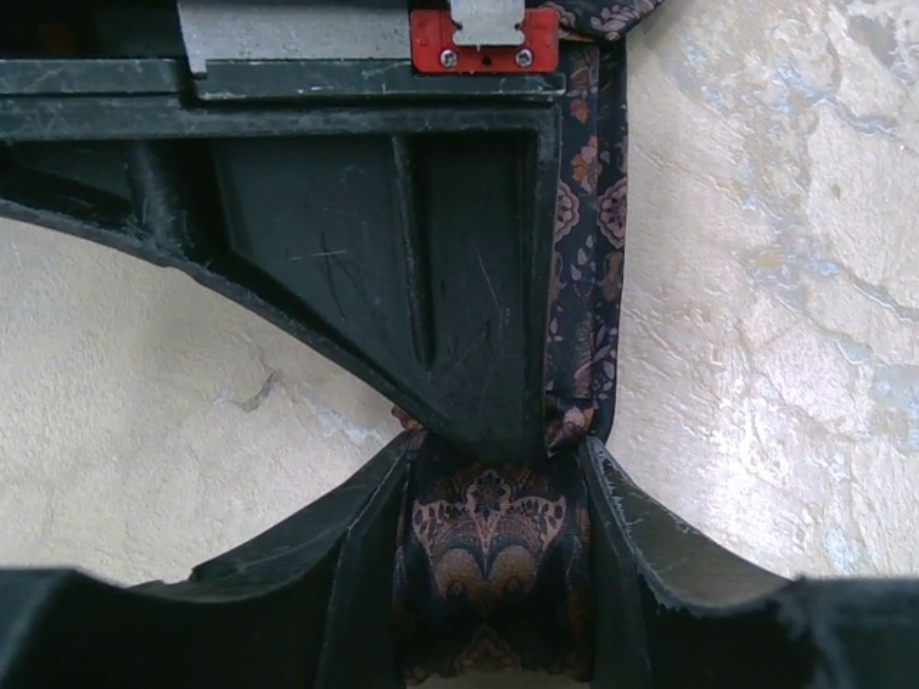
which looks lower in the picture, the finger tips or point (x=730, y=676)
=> point (x=730, y=676)
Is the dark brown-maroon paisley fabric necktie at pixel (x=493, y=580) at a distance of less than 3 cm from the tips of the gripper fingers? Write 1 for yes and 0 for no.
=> 0
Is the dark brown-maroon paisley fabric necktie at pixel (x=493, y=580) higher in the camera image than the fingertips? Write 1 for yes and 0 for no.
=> 0
